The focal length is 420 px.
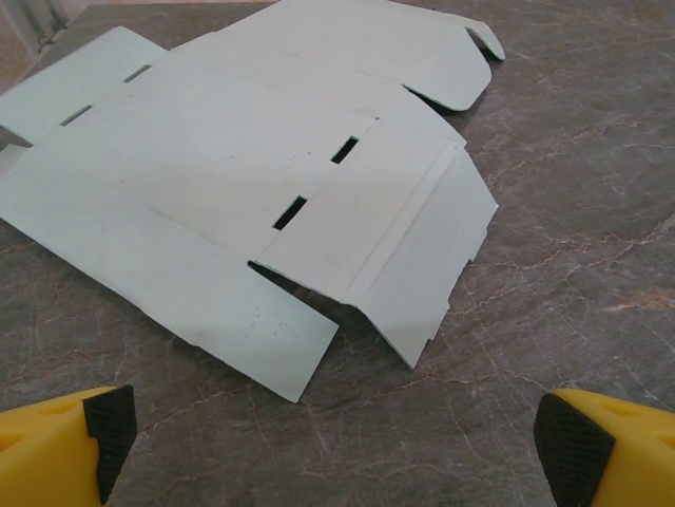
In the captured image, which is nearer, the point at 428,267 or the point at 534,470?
the point at 534,470

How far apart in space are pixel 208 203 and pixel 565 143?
20.7 centimetres

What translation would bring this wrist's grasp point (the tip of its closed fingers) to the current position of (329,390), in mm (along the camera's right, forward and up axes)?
(-2, 68, -18)

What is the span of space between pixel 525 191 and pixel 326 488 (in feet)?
0.574

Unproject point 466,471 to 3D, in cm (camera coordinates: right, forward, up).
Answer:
(4.7, 14.3, -7.5)

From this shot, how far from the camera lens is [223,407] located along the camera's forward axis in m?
0.159

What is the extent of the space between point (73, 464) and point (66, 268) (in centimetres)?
15.5

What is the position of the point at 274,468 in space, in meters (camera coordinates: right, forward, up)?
(-0.020, 0.145, -0.075)

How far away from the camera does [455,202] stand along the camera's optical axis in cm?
18.4

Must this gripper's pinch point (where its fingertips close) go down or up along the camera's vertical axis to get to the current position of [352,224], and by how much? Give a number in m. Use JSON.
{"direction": "up", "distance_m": 0.047}

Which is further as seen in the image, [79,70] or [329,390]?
[79,70]

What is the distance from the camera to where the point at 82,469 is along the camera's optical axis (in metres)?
0.077

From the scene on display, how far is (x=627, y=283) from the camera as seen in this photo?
185mm

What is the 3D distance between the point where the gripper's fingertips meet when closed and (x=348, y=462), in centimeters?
6.5

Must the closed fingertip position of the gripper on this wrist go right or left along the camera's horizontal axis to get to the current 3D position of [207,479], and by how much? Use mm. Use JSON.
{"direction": "left", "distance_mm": 45}

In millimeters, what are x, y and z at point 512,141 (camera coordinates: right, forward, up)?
(108, 247, 68)

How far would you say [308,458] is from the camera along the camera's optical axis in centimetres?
14.7

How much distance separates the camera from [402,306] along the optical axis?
16.0cm

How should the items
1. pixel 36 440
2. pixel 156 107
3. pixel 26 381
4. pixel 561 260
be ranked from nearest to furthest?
1. pixel 36 440
2. pixel 26 381
3. pixel 561 260
4. pixel 156 107

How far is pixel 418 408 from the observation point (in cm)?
15.6

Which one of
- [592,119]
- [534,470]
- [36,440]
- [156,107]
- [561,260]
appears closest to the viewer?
[36,440]

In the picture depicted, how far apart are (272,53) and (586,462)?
0.260 meters

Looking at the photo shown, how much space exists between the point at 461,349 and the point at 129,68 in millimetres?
244

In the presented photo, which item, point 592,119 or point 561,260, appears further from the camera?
point 592,119

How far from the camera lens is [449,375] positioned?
0.535ft

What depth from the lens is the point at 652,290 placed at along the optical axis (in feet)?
0.600

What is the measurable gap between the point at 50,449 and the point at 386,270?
0.114m
